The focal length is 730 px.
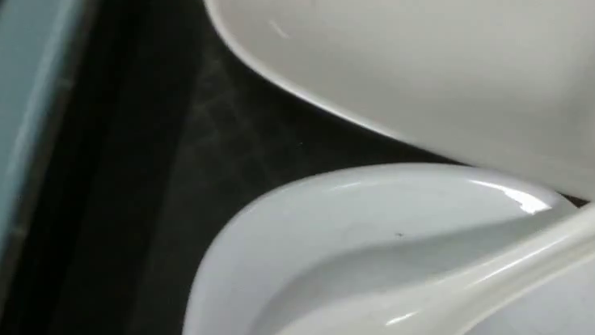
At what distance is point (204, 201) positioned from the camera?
22.8cm

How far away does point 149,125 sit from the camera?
0.231 metres

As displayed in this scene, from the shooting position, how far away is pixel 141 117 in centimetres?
23.1

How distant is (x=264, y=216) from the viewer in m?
0.204

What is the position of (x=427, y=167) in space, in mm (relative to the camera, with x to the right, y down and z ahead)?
(37, 0, 209)

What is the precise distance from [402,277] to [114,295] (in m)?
0.089

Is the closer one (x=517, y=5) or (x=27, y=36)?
(x=27, y=36)

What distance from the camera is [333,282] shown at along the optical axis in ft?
0.710

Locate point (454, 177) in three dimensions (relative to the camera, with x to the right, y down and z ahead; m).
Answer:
(0.045, 0.003, 0.208)

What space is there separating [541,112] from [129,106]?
129 millimetres

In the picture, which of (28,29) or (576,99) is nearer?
(28,29)

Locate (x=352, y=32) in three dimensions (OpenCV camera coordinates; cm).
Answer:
(1.7, -4.1, 22.8)

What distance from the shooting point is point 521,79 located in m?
0.231

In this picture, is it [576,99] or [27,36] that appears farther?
[576,99]

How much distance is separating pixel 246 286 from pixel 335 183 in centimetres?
3.9

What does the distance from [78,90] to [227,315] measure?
0.084 metres

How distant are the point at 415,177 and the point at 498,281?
0.040m

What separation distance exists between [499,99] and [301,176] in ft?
0.218

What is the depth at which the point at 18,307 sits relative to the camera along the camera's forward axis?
0.722 feet

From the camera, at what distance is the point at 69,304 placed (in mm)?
224

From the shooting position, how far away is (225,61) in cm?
23.3
